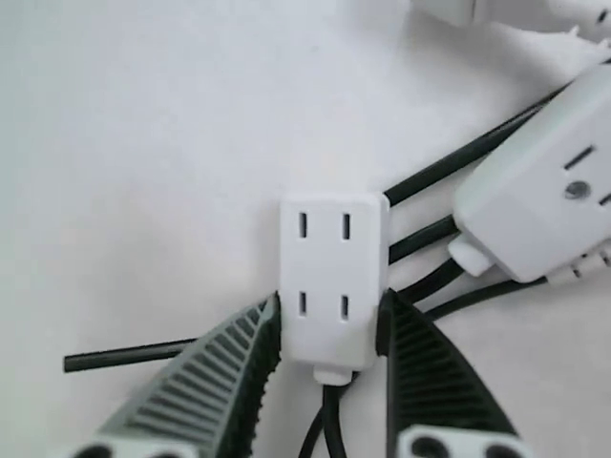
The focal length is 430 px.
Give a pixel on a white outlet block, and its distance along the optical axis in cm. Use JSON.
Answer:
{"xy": [331, 249], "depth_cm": 12.1}

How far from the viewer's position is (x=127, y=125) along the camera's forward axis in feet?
0.468

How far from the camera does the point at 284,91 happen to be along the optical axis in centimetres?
13.1

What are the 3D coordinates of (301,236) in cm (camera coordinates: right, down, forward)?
(0.2, 0.4, 12.3)

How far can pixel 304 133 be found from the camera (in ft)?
0.432

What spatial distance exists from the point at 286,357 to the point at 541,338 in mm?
73

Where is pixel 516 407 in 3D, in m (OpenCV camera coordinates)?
(0.065, 0.054, 0.128)

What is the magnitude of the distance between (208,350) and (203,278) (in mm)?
47

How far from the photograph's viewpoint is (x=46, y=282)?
159mm

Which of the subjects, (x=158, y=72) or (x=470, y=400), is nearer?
(x=470, y=400)

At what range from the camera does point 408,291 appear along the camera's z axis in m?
0.127

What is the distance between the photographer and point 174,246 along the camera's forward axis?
0.146 meters

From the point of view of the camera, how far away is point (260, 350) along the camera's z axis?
0.107 metres

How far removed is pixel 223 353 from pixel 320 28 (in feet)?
0.307

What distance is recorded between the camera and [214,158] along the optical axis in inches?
5.46

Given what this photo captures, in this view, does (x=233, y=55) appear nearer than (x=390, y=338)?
No

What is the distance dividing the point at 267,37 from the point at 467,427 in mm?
112

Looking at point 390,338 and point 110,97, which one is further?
point 110,97
